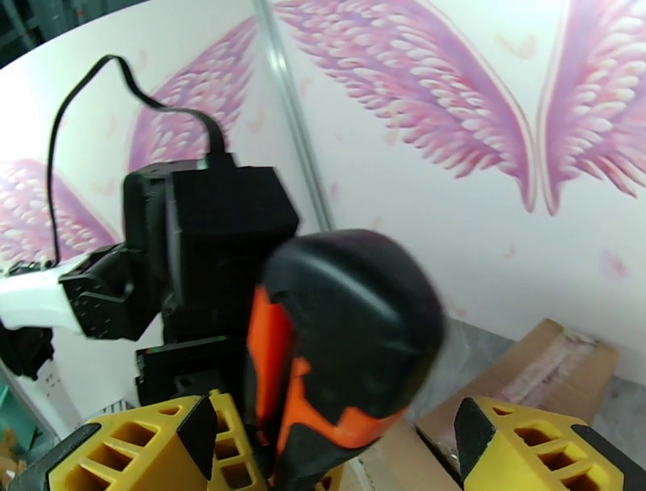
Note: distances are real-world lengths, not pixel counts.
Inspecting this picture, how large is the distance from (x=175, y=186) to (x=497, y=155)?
1.641 feet

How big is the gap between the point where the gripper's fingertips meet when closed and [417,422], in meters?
0.268

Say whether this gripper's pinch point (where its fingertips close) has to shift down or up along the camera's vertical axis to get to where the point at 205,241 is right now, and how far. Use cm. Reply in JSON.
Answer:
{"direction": "up", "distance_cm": 5.1}

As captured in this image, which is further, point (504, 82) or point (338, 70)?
point (338, 70)

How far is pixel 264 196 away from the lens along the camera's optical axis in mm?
112

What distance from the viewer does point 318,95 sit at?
776 millimetres

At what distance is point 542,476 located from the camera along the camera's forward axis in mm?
45

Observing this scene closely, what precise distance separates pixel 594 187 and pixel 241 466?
1.614 feet

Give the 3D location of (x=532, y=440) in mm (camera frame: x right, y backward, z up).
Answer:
(54, -68, -52)

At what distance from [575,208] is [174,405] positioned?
1.670 ft

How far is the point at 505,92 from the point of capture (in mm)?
411

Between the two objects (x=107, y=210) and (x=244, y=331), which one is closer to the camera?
(x=244, y=331)

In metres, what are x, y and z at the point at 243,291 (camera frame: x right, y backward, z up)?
(-0.032, -0.119, -0.016)

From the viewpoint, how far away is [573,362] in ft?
0.974

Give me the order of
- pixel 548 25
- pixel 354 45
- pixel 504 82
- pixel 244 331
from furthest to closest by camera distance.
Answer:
1. pixel 354 45
2. pixel 504 82
3. pixel 548 25
4. pixel 244 331

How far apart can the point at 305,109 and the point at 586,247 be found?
728 mm

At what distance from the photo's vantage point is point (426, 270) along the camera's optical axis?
2.371 feet

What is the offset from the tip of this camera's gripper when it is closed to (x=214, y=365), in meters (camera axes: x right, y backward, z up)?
(-0.056, -0.050, -0.004)

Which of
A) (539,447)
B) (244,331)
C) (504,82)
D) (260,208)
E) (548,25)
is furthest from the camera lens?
(504,82)

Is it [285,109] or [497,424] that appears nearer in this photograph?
[497,424]

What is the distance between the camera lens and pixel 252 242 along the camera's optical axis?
0.102 metres

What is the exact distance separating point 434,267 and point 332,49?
1.738 feet

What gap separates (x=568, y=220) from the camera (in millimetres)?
407

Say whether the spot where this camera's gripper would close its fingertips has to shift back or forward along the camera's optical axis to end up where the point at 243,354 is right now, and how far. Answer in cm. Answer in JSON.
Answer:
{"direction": "forward", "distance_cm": 5.7}

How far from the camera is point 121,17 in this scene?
0.561 metres

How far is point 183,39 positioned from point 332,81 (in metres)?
0.413

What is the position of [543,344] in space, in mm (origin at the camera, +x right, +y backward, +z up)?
(257, -343, -118)
